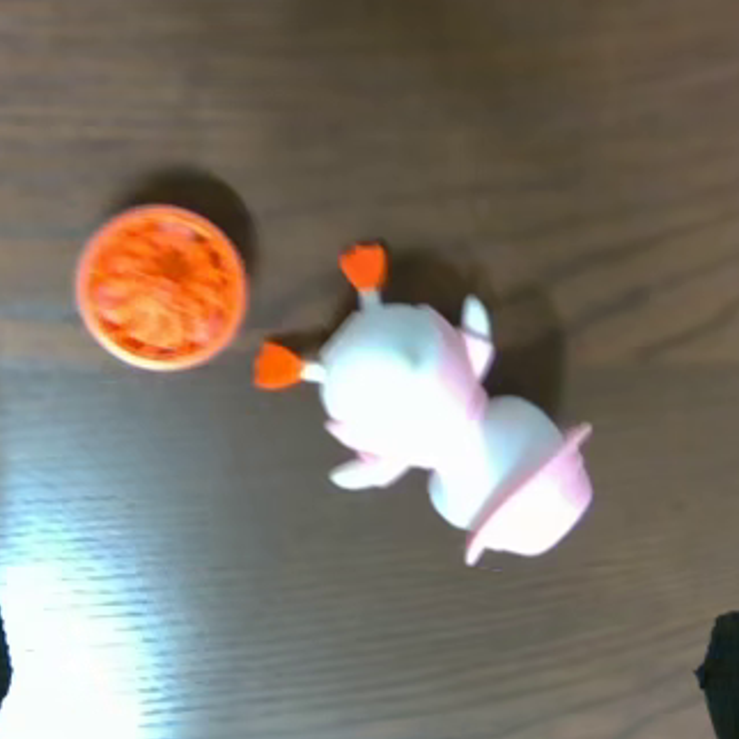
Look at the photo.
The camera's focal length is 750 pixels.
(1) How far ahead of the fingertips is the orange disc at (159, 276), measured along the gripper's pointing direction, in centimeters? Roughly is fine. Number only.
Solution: 16
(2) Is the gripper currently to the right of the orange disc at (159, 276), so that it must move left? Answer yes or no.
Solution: yes
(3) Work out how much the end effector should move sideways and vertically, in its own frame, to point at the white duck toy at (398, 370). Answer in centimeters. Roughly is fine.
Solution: right 1 / down 2
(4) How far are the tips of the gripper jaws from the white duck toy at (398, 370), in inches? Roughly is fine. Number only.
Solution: 6
